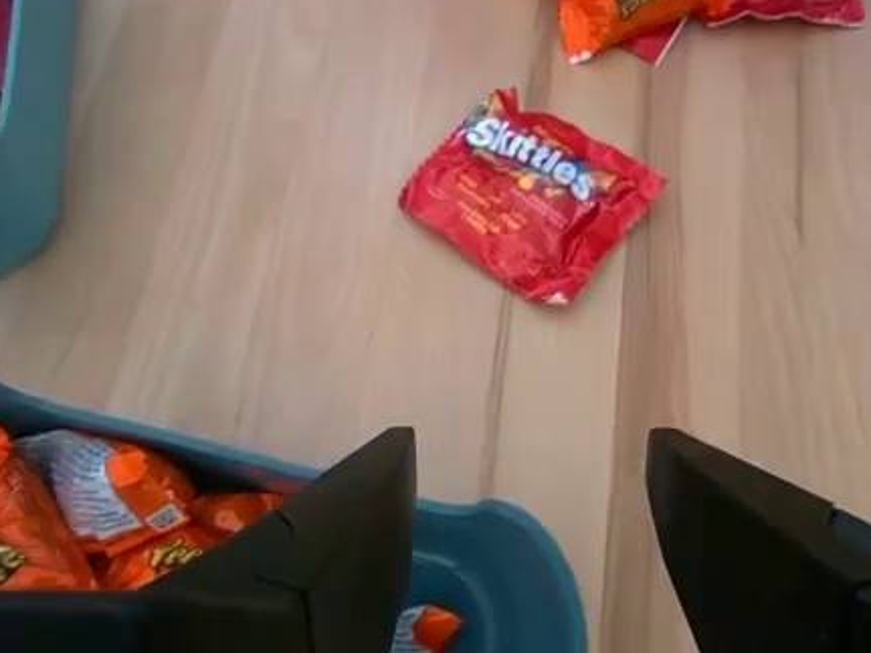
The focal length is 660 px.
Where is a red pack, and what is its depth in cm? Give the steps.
Position in the image: (530, 182)
Endpoints: (451, 134), (610, 252)
Span in the image = sqrt((610 - 451)^2 + (252 - 134)^2) = 198 px
True span: about 8.3 cm
Depth = focal length * true span / span in the image = 660 * 8.3 / 198 = 27.7 cm
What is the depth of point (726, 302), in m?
0.261
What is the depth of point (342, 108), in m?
0.285
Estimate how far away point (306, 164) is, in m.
0.276
